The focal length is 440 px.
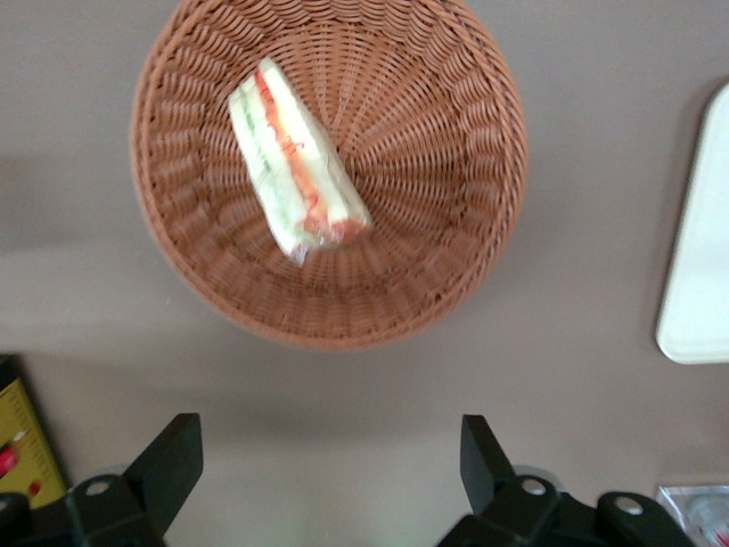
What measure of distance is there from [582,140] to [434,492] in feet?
1.35

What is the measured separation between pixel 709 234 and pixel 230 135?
425 mm

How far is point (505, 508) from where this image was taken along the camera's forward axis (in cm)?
9.6

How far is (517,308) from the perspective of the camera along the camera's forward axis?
426 millimetres

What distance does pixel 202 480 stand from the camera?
20.35 inches

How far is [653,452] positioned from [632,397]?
8.7 centimetres

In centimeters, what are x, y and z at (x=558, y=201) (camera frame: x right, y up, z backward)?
(16.7, 6.9, -38.5)

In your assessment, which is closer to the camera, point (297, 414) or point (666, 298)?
point (666, 298)

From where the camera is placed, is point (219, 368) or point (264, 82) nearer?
point (264, 82)

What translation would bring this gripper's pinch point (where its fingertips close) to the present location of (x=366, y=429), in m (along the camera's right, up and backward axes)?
(0.011, -0.112, -0.321)

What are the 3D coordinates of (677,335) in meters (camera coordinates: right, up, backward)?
(0.306, -0.056, -0.434)

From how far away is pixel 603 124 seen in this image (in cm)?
36.0

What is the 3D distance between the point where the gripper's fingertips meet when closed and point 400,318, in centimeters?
22.1

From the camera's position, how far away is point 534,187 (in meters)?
0.38

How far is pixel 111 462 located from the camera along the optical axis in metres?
0.51

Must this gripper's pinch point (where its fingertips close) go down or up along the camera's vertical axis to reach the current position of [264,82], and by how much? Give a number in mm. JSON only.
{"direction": "up", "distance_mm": 190}

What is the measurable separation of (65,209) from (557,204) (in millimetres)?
437

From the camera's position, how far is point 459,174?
14.40 inches

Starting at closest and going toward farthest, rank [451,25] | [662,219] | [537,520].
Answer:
[537,520] → [451,25] → [662,219]

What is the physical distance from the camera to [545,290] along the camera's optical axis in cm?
41.8

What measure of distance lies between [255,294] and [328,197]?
153 mm

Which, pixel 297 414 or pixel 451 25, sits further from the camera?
pixel 297 414

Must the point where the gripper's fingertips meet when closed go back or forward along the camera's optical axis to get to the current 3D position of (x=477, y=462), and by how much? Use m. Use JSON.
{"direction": "back", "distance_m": 0.040}

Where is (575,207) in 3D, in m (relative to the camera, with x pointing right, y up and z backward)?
(0.183, 0.063, -0.387)

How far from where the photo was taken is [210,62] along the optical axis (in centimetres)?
32.3

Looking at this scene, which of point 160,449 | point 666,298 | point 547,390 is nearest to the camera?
point 160,449

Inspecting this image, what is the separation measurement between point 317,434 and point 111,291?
10.16 inches
